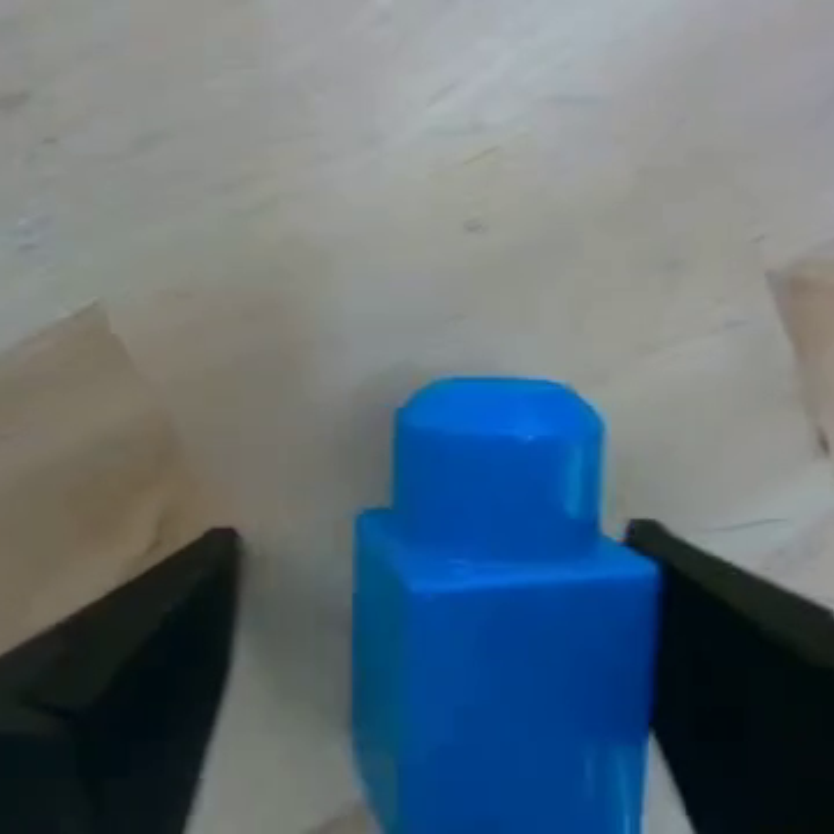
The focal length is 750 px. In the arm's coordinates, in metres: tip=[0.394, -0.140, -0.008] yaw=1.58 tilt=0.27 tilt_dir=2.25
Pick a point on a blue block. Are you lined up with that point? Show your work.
Blue block: at (503, 626)
Spot straight below the gripper: (427, 554)
Gap right in the image ≈ 0.000 m
Gap up in the image ≈ 0.001 m
Image right, in the arm's axes = (cos(yaw), sin(yaw)) = (cos(1.58), sin(1.58)) = (-0.009, 1.000)
Image up, in the arm's axes = (-sin(yaw), cos(yaw)) = (-1.000, -0.009)
Move = gap right × image right + gap up × image up = 0.000 × (-0.009, 1.000) + 0.001 × (-1.000, -0.009) = (-0.001, 0.000) m
New position = tip + move = (0.394, -0.140) + (-0.001, 0.000) = (0.393, -0.140) m
Distance to move = √((-0.001)² + 0.000²) = 0.001 m
Lined up (within 0.02 m)? 0.001 < 0.02, so yes
